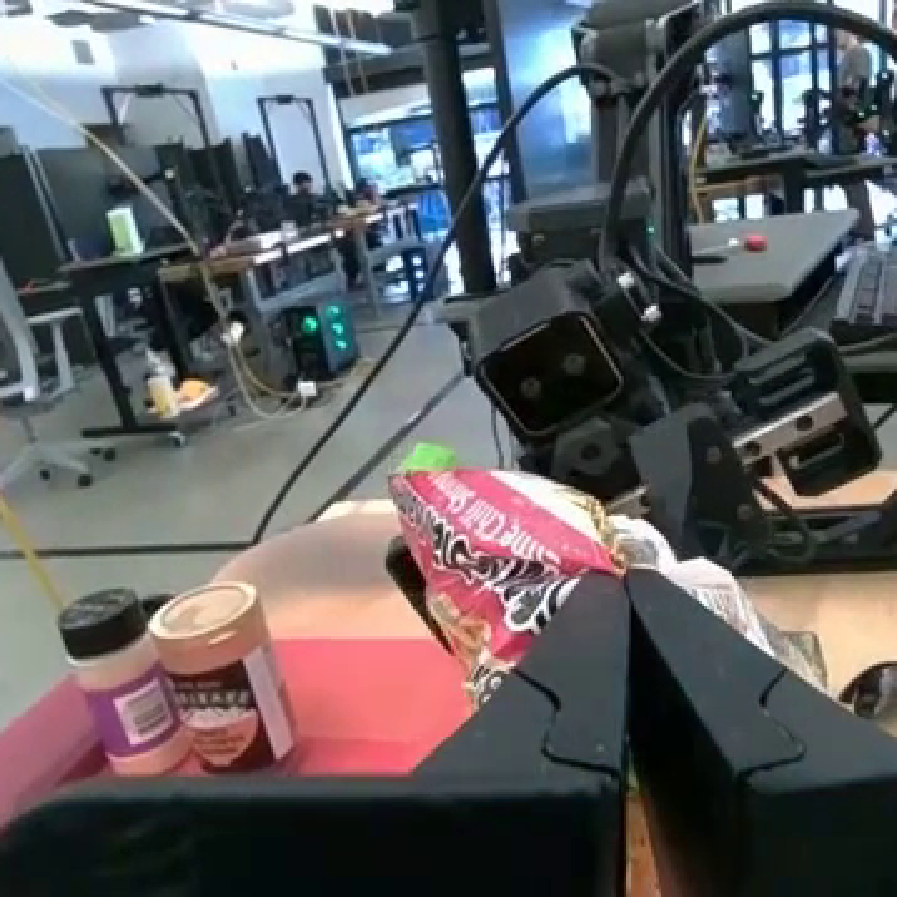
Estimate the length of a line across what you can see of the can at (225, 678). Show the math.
Real size ≈ 5.4 cm
Edges: (177, 695), (276, 662)
Size in the image = √((276 - 177)² + (695 - 662)²) = 104 px
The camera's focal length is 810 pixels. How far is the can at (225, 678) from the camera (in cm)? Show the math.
Distance = focal length · real size / size in the image = 810 · 5.4 / 104 = 42.1 cm
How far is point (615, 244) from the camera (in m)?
0.339
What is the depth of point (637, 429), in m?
0.305
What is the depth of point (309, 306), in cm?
474.2
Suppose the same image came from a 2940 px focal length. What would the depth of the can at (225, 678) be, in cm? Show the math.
Distance = focal length · real size / size in the image = 2940 · 5.4 / 104 = 152.7 cm
